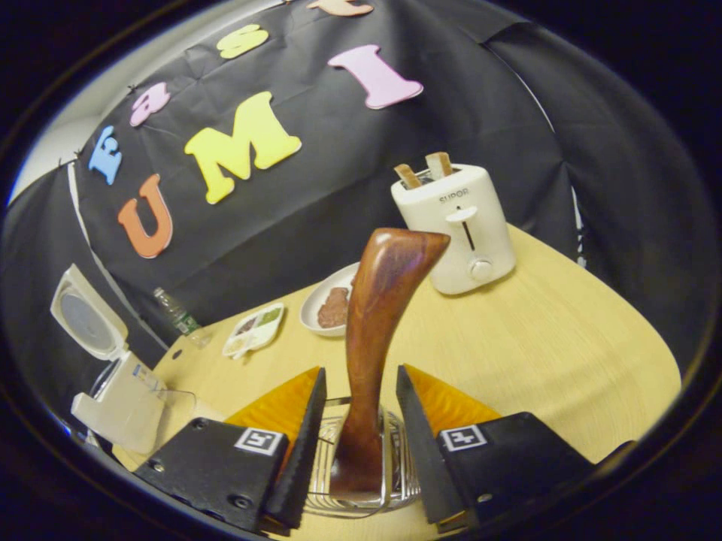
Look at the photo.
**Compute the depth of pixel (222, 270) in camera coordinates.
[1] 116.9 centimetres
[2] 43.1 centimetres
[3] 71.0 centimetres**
3

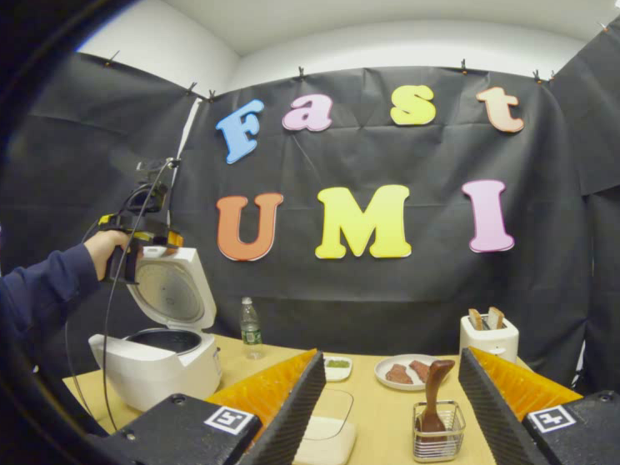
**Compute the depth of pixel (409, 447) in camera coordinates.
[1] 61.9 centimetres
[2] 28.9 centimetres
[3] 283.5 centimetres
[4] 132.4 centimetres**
2

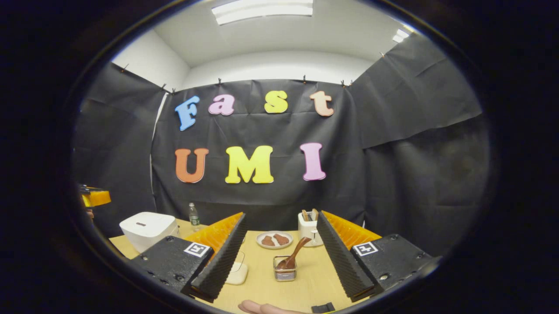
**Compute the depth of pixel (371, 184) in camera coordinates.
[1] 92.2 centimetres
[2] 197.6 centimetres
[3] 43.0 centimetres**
1

